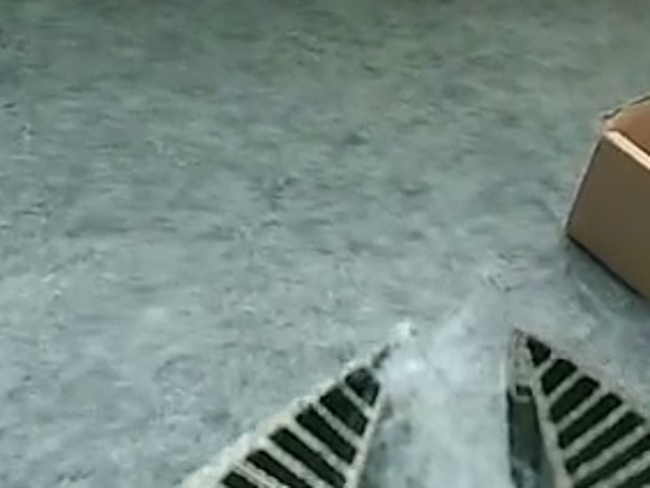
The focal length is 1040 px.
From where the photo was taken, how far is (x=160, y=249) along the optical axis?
28.5cm

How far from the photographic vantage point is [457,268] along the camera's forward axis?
0.30 metres

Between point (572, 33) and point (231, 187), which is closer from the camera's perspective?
point (231, 187)

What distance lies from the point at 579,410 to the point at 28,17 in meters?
0.28

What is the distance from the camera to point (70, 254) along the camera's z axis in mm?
279

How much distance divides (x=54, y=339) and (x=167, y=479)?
47mm

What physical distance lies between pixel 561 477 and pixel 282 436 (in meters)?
0.03

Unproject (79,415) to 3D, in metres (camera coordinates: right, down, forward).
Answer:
(-0.054, 0.038, 0.245)

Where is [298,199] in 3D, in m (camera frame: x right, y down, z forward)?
(-0.008, -0.013, 0.308)

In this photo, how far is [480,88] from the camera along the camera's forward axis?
0.37 metres

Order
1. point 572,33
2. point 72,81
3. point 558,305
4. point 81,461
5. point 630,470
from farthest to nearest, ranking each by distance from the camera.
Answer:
point 572,33 → point 72,81 → point 558,305 → point 81,461 → point 630,470

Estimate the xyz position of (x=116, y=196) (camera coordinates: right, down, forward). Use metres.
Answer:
(-0.056, -0.013, 0.297)

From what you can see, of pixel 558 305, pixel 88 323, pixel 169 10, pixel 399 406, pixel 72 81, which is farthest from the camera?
pixel 169 10

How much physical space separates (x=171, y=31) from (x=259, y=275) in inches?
4.48

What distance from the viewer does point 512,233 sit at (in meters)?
0.31

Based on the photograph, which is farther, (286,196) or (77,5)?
(77,5)

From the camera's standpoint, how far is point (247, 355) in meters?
0.26

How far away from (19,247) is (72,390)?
4.8 cm

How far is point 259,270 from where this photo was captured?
285mm

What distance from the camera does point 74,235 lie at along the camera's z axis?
11.17 inches

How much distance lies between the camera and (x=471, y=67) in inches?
14.70

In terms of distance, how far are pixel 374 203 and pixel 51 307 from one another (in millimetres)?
96

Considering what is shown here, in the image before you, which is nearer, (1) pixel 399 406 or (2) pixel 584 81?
(1) pixel 399 406
